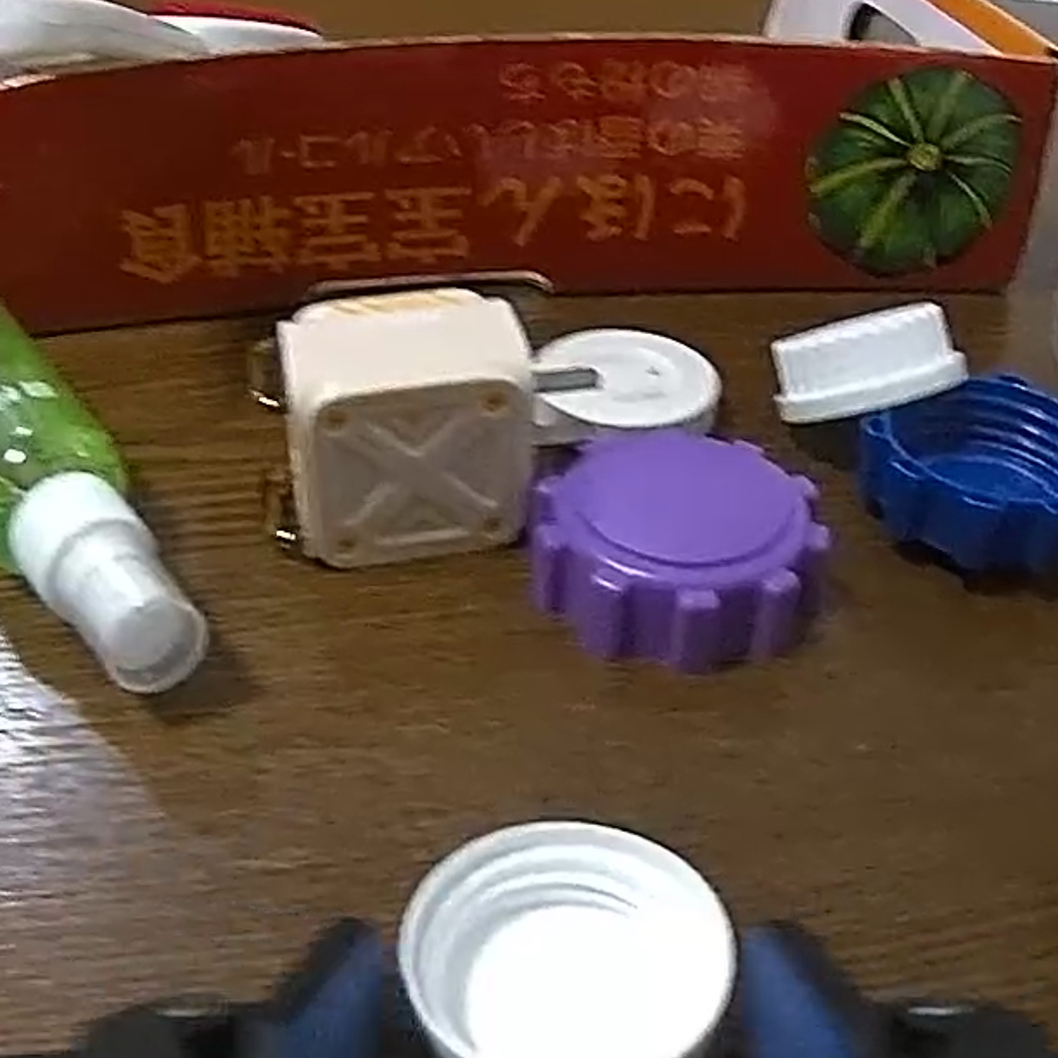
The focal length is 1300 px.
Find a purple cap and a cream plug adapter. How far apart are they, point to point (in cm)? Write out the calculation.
Purple cap: at (678, 552), depth ≈ 21.4 cm
Cream plug adapter: at (401, 431), depth ≈ 21.9 cm
Difference in the image plane ≈ 5.1 cm
Depth difference = 21.9 − 21.4 = 0.5 cm
Straight-line distance = √(difference in the image plane² + depth difference²) = √(5.1² + 0.5²) = 5.1 cm
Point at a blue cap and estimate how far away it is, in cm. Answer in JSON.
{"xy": [991, 472], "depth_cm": 24.4}
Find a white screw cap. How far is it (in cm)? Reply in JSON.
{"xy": [566, 1001], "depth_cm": 15.0}
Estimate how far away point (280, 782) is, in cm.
19.7
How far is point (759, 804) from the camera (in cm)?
19.7
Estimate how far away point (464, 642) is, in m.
0.223
